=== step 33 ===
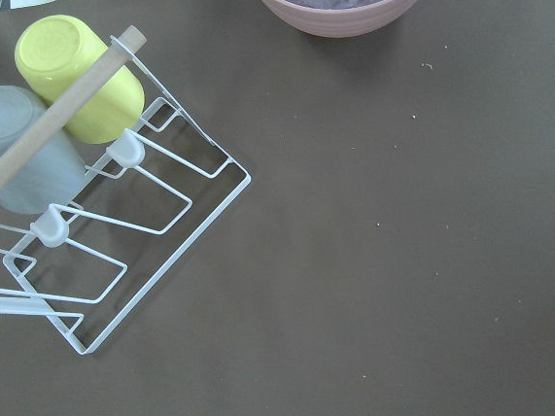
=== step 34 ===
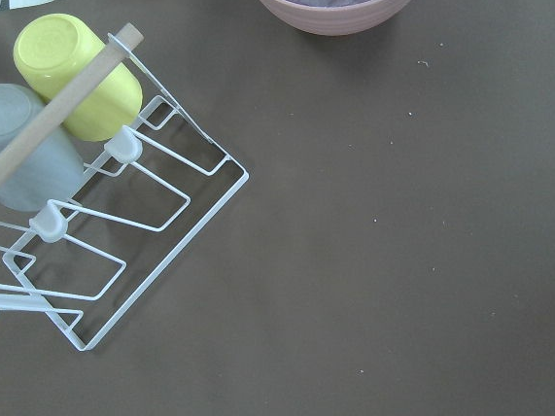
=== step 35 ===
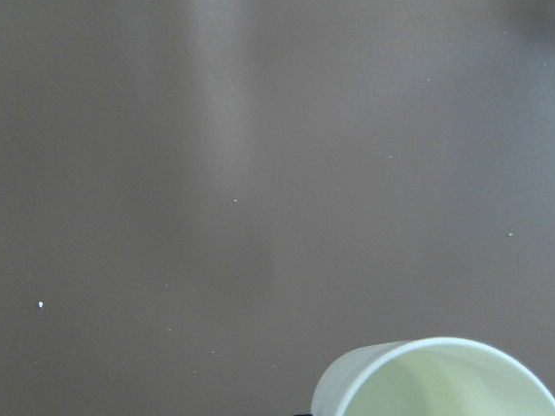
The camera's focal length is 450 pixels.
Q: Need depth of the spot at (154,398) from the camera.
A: 11.1 in
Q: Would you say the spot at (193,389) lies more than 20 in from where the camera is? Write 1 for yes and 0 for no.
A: 0
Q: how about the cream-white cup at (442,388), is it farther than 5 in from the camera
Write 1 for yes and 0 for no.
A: 1
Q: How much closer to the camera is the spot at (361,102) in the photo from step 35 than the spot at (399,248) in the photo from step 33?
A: 3.3 in
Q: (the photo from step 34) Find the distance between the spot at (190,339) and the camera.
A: 16.5 in
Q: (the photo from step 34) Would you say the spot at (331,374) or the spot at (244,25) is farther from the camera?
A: the spot at (244,25)
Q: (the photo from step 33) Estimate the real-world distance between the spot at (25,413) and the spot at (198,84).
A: 14.1 in
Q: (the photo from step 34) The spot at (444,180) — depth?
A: 16.3 in
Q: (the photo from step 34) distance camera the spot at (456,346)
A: 15.1 in
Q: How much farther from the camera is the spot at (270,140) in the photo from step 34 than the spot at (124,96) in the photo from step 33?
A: 3.3 in
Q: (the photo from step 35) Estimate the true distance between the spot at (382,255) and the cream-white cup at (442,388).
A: 4.3 in
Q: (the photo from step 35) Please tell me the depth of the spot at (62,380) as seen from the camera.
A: 10.9 in
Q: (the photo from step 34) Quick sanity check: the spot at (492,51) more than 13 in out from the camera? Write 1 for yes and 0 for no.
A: 1
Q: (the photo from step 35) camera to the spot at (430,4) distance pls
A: 13.3 in
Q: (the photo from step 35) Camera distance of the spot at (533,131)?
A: 13.1 in
